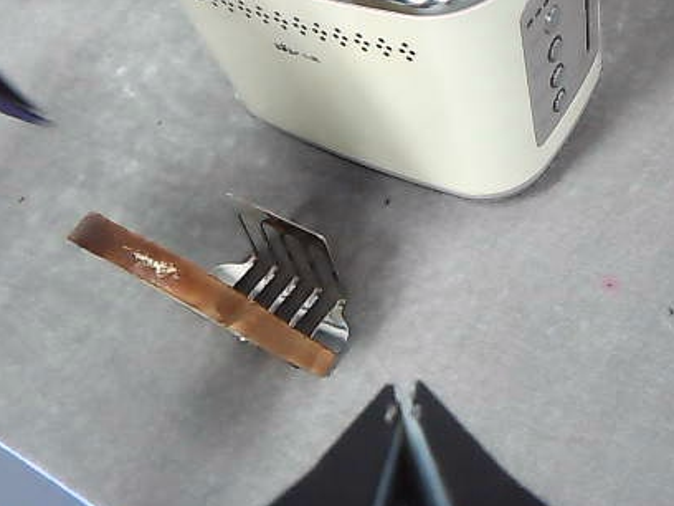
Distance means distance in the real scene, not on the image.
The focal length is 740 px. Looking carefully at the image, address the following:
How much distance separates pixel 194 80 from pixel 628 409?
1.382 ft

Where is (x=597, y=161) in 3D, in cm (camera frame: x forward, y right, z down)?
(46.7, 16.7, -5.9)

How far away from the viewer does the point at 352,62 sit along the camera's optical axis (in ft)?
1.300

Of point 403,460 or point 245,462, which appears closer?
point 403,460

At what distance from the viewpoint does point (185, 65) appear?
0.632m

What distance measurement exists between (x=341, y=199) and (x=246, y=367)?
0.131 m

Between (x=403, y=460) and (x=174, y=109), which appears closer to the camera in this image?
(x=403, y=460)

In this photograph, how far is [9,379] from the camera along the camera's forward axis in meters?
0.527

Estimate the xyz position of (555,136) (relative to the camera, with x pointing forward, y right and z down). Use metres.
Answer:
(0.443, 0.133, -0.071)

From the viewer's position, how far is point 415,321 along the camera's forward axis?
452mm

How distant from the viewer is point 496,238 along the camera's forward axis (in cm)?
46.3

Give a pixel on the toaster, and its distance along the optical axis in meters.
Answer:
[392, 14], 0.346 meters

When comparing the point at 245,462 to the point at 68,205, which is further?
the point at 68,205

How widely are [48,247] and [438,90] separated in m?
0.339

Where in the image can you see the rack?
(284, 270)

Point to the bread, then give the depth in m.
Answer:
(195,286), 0.347 m

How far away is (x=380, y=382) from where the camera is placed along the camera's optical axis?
440mm

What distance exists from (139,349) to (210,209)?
0.111m

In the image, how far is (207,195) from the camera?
0.554 m

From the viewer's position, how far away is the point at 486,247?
0.462m
